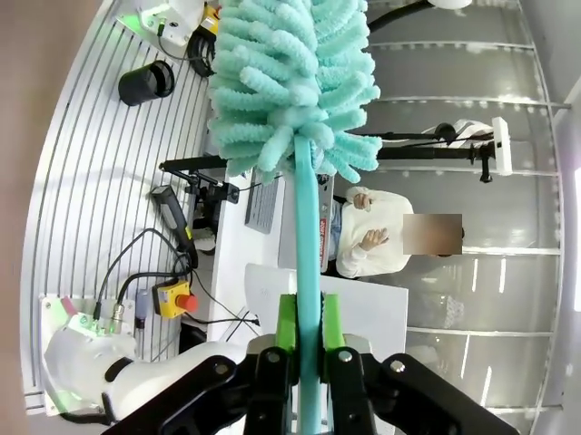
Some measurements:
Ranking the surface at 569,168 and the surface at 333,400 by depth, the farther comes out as the surface at 569,168.
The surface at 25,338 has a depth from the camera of 0.4 m.
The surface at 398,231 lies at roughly 1.6 m from the camera.
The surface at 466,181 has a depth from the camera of 2.3 m.
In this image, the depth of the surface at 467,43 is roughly 2.4 m.
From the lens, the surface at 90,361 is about 0.4 m away.
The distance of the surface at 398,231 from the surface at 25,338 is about 1.6 m.
